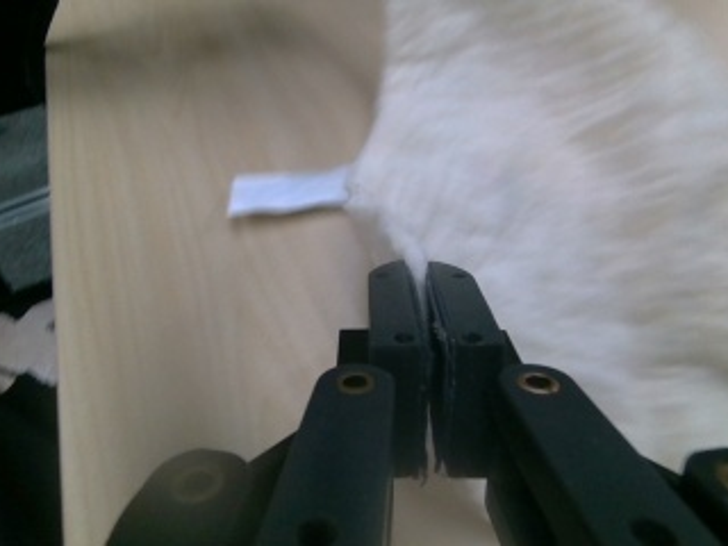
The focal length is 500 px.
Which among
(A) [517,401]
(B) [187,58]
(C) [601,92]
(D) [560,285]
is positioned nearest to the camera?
(A) [517,401]

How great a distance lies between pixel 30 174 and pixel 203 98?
1.396 metres

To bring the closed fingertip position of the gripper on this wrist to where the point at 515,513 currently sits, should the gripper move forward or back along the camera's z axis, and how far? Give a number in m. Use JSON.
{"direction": "back", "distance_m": 0.047}

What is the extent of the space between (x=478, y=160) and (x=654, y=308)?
3.64 inches

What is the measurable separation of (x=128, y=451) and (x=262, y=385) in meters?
0.048

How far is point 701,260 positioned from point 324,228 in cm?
14.9

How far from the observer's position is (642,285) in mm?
179

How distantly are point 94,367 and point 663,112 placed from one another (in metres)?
0.266

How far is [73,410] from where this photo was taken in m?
0.177

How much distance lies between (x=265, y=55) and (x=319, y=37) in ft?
0.124

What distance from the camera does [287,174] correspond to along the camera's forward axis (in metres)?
0.242

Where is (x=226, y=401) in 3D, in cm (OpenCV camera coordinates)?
(-4.8, 4.5, 17.3)

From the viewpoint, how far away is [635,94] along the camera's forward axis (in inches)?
9.16

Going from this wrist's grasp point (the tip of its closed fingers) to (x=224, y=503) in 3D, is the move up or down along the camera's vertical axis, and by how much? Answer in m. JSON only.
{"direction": "down", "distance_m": 0.018}

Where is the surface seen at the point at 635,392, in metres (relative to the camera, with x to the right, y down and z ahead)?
(0.087, 0.038, 0.156)

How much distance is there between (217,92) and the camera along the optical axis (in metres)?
0.292

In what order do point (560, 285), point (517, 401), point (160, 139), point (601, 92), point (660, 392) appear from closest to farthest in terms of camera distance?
point (517, 401) < point (660, 392) < point (560, 285) < point (601, 92) < point (160, 139)

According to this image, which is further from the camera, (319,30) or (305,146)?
(319,30)

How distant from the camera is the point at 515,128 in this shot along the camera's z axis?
0.754ft

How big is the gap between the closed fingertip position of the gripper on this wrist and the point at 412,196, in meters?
0.102

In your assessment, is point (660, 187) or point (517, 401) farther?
point (660, 187)

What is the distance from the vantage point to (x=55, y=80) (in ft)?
1.048

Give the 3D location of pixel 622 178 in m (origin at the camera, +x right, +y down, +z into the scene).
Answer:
(0.110, -0.040, 0.207)

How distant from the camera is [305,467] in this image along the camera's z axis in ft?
0.178

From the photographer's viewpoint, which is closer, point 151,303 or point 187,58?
point 151,303

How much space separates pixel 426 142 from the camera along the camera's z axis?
22.6cm

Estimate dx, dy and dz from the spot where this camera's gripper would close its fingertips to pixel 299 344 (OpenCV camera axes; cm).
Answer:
(-3.5, 2.0, 7.2)
